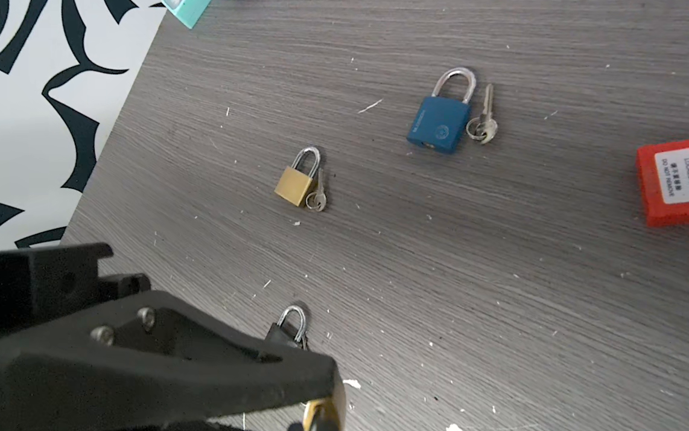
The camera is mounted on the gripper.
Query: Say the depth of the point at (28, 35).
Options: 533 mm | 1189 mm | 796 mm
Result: 533 mm
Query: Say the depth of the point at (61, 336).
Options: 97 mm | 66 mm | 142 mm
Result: 97 mm
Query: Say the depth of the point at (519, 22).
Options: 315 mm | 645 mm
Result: 315 mm
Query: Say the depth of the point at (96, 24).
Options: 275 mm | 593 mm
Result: 593 mm
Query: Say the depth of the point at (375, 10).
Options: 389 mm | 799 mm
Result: 389 mm
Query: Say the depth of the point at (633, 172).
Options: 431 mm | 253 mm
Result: 253 mm
